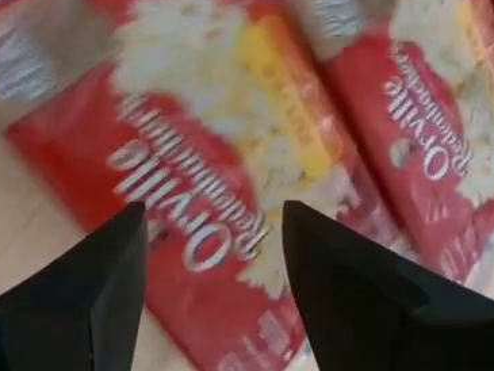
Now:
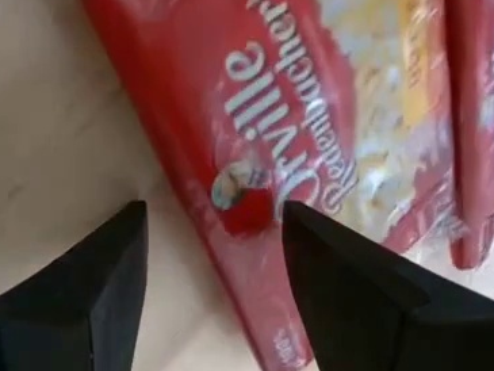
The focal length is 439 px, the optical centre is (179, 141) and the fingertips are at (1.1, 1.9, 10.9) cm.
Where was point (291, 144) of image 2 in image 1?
[188, 207]
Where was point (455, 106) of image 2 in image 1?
[365, 154]
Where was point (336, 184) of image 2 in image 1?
[248, 233]
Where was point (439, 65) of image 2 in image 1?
[331, 125]
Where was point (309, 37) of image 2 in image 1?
[183, 128]
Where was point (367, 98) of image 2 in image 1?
[258, 162]
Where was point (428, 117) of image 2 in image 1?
[335, 167]
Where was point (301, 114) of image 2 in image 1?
[191, 183]
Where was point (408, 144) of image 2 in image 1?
[320, 192]
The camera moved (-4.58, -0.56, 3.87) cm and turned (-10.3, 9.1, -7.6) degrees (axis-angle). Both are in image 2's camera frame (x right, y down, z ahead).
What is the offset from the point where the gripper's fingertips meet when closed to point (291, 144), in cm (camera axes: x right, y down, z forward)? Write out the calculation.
In image 1: (188, 207)
Lens distortion: small
With the camera's turn undone = (188, 207) rotated by (10.3, -9.1, 7.6) degrees = (115, 124)
Parallax in x = 115 − 291 = -176 px
Pixels from centre = 115 − 179 = -64 px
Depth = (focal length × move right − pixels from centre × move ahead) ÷ parallax = (439 × (-4.58) − (-64) × 3.87) ÷ (-176) = (-2010.62 − (-247.68)) ÷ (-176) = -1762.94 ÷ (-176) = 10.0 cm
Right of the camera = (x − centre x) × depth ÷ focal length = (291 − 179) × 10.0 ÷ 439 = 2.6 cm
Down from the camera = (y − centre y) × depth ÷ focal length = (144 − 141) × 10.0 ÷ 439 = 0.1 cm
From the fingertips = (right, down, depth) − fingertips = (2.6, 0.1, 10.0) − (1.1, 1.9, 10.9) = (1.5, -1.8, -0.9) cm
Is that point where the fingertips would close? no
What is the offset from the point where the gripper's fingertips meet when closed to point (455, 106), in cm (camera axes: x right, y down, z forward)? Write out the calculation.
In image 1: (365, 154)
Lens distortion: small
With the camera's turn undone = (365, 154) rotated by (10.3, -9.1, 7.6) degrees = (290, 95)
Parallax in x = 290 − 455 = -165 px
Pixels from centre = 290 − 179 = 111 px
Depth = (focal length × move right − pixels from centre × move ahead) ÷ parallax = (439 × (-4.58) − 111 × 3.87) ÷ (-165) = (-2010.62 − 429.57) ÷ (-165) = -2440.19 ÷ (-165) = 14.8 cm
Right of the camera = (x − centre x) × depth ÷ focal length = (455 − 179) × 14.8 ÷ 439 = 9.3 cm
Down from the camera = (y − centre y) × depth ÷ focal length = (106 − 141) × 14.8 ÷ 439 = -1.2 cm
From the fingertips = (right, down, depth) − fingertips = (9.3, -1.2, 14.8) − (1.1, 1.9, 10.9) = (8.2, -3.1, 3.9) cm
Is that point where the fingertips would close? no
